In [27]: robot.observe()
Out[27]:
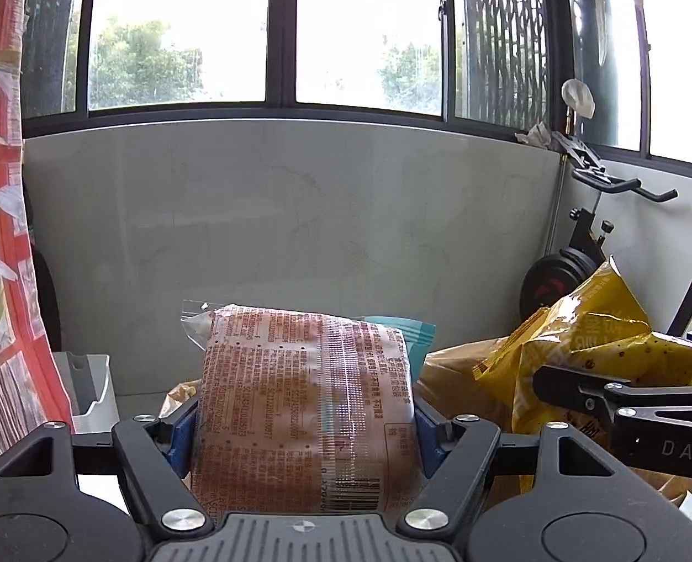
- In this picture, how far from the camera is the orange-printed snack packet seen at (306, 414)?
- ~0.12 metres
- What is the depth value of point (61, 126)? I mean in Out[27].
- ~1.09 metres
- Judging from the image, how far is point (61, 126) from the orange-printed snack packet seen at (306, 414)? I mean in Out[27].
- ~1.48 metres
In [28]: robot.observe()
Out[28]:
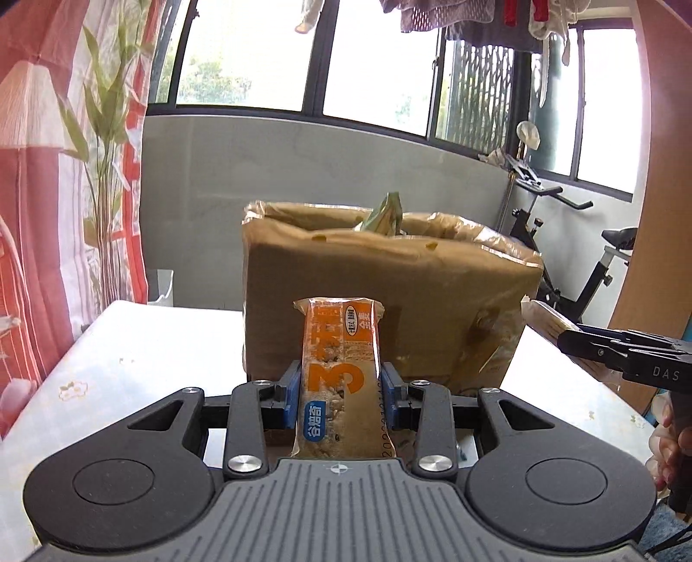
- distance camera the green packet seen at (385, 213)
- ~0.33 metres
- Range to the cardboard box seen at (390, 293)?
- ~0.26 metres
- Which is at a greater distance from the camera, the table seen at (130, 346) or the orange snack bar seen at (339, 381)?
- The table
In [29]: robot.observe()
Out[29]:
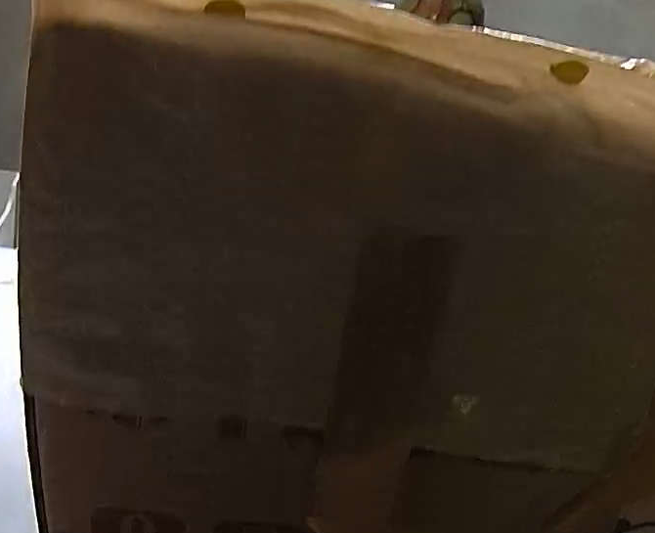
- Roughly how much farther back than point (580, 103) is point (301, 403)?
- ~0.04 metres
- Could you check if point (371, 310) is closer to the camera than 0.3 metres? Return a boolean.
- True
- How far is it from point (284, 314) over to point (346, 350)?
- ~0.02 metres
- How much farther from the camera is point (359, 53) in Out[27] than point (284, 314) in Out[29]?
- 1.25 metres
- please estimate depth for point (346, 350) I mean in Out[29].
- ~0.21 metres
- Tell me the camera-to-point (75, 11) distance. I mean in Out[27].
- ~1.02 metres
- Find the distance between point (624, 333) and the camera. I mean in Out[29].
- ~0.22 metres
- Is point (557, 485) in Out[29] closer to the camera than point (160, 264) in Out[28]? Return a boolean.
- True
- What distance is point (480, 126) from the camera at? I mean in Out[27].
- ~1.69 metres
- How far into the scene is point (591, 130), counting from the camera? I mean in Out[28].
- ~1.34 metres
